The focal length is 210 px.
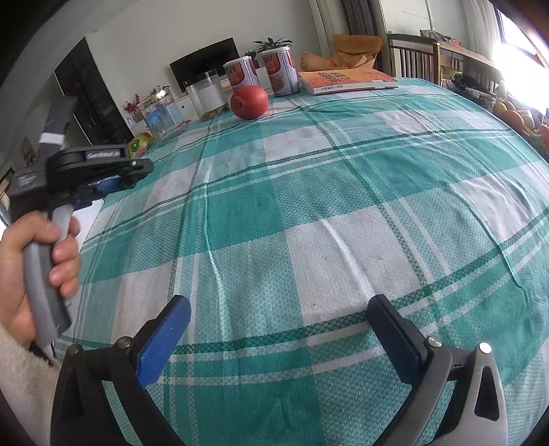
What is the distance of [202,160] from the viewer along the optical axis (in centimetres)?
27.4

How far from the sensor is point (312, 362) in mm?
96

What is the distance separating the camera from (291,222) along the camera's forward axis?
161mm

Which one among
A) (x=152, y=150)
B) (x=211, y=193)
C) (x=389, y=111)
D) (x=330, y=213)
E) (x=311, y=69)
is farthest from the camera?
(x=311, y=69)

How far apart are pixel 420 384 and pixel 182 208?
0.777ft

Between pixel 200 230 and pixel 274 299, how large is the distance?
0.098 metres

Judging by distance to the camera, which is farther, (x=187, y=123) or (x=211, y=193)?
(x=187, y=123)

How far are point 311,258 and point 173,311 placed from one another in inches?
3.55

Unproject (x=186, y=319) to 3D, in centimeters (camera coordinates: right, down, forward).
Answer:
(-5.4, 4.9, 10.9)

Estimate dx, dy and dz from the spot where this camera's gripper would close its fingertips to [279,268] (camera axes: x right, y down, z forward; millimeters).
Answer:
(0, -15, 9)

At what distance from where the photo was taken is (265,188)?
0.195 meters

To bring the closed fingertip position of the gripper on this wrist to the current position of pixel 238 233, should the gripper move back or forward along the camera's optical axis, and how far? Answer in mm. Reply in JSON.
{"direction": "forward", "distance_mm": 38}

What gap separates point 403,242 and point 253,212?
12.1 cm

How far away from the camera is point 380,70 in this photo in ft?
5.132

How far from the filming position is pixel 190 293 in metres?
0.142

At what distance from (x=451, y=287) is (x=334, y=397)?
0.095 m

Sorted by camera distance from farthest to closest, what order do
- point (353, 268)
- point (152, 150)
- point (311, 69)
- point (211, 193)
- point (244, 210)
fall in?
point (311, 69), point (152, 150), point (211, 193), point (244, 210), point (353, 268)

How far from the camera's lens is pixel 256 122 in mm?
319

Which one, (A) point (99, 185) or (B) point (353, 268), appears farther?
(A) point (99, 185)

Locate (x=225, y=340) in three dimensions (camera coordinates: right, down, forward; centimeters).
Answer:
(-3.2, 6.4, 11.5)

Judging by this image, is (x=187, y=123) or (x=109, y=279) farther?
(x=187, y=123)

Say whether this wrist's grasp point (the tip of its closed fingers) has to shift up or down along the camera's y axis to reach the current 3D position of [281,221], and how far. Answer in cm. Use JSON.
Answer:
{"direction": "up", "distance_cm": 4.8}

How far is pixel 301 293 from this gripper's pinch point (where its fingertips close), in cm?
1.4

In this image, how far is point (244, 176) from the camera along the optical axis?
0.709 ft

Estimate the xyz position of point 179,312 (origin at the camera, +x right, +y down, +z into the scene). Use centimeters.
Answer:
(-5.4, 4.2, 10.1)

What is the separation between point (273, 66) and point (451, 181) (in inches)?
16.06

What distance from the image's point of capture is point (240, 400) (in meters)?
0.089
